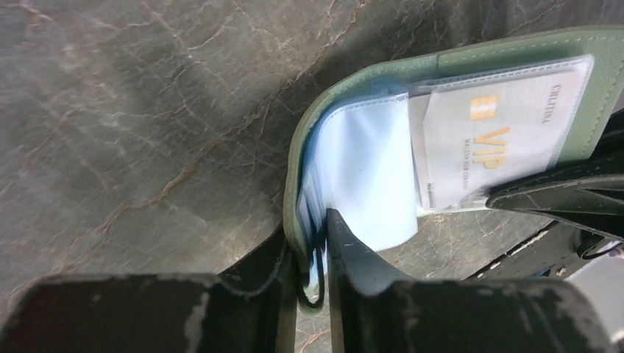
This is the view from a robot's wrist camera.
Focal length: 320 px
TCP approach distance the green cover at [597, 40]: 1cm
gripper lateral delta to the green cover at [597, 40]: 9cm to the right
